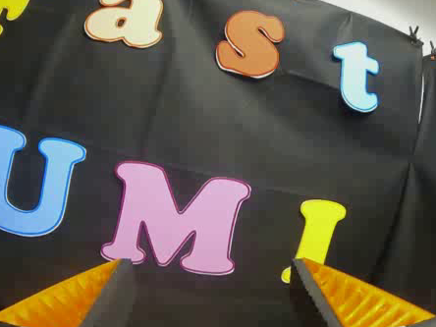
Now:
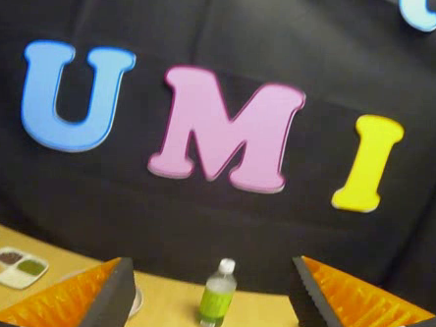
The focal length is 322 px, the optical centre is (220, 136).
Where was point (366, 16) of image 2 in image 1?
[309, 102]
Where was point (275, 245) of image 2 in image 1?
[229, 321]
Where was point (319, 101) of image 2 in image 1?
[264, 190]
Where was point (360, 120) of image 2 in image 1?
[304, 204]
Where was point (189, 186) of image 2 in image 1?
[142, 271]
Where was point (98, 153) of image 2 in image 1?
[51, 239]
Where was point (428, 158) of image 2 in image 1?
[371, 230]
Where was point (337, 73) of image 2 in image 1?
[280, 162]
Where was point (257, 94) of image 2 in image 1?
[205, 187]
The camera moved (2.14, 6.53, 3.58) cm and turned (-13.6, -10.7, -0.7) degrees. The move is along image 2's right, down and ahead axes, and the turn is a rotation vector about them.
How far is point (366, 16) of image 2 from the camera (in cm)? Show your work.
In image 1: (309, 102)
Lens distortion: too large to triangulate
Depth by eye ~ 78.0 cm
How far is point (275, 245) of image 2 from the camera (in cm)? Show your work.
In image 1: (229, 321)
Lens distortion: too large to triangulate
Depth by eye ~ 85.0 cm
